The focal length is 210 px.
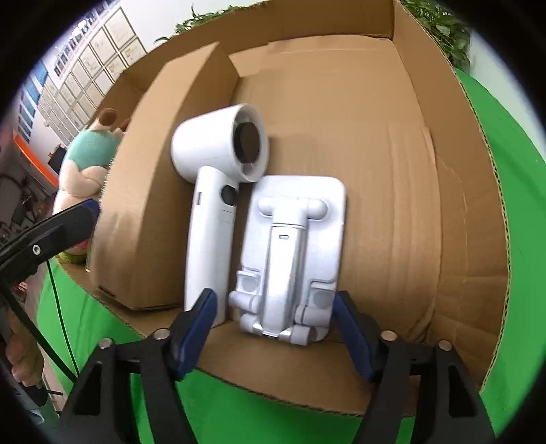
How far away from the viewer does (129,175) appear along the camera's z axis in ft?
0.369

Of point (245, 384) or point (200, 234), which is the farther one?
point (200, 234)

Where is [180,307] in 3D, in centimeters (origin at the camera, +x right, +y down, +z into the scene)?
(-6.6, 5.0, 13.2)

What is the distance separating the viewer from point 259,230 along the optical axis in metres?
0.115

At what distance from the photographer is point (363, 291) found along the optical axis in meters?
0.106

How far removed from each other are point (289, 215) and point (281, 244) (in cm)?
1.5

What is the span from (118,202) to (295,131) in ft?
0.430

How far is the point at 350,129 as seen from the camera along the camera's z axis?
122mm

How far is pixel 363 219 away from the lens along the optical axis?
4.39 inches

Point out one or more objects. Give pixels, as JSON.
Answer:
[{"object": "green cover", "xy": [512, 205]}]

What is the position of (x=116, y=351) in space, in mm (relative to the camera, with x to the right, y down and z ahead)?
(-68, 49, 61)

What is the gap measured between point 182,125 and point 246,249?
0.295ft

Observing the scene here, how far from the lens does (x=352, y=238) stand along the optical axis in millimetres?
112

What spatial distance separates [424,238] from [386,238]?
2.4 centimetres

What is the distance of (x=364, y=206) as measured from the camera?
11.2 centimetres

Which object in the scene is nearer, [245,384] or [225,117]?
[245,384]

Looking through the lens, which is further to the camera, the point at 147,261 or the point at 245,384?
the point at 147,261

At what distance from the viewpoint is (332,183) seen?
111 mm
